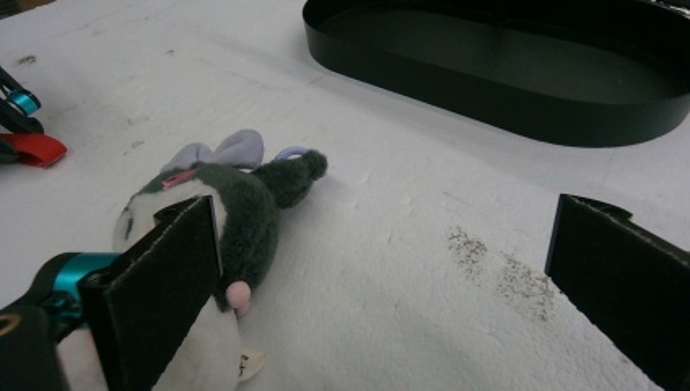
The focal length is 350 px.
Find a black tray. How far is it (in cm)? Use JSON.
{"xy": [563, 69], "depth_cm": 26.2}
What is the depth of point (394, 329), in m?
0.143
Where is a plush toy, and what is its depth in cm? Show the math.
Position in the image: (253, 188)
Opposite edges: (161, 169), (277, 235)
Apparent size = √((277 - 161)² + (235 - 169)²) = 133 px
Physical size ≈ 5.8 cm
Depth = focal length · physical size / apparent size = 350 · 5.8 / 133 = 15.3 cm
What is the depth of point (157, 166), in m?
0.222
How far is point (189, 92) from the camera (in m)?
0.284
